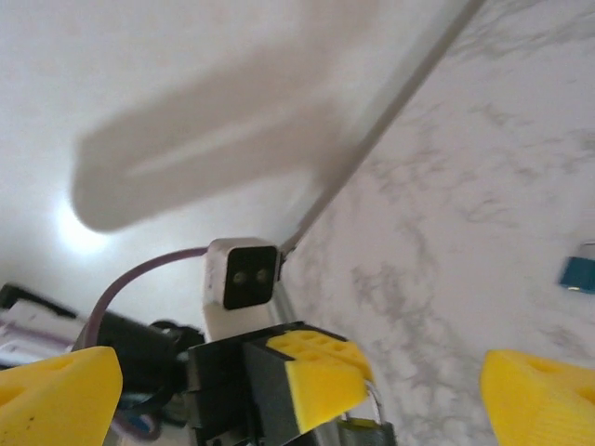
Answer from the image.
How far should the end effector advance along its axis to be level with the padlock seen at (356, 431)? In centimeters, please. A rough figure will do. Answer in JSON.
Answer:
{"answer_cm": 5}
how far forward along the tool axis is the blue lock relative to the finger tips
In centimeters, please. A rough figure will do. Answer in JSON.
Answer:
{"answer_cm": 17}
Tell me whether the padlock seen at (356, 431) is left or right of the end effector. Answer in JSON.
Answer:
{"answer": "right"}
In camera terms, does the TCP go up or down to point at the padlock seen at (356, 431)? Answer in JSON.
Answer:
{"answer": "down"}
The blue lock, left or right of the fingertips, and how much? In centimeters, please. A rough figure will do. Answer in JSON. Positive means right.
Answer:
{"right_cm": 21}
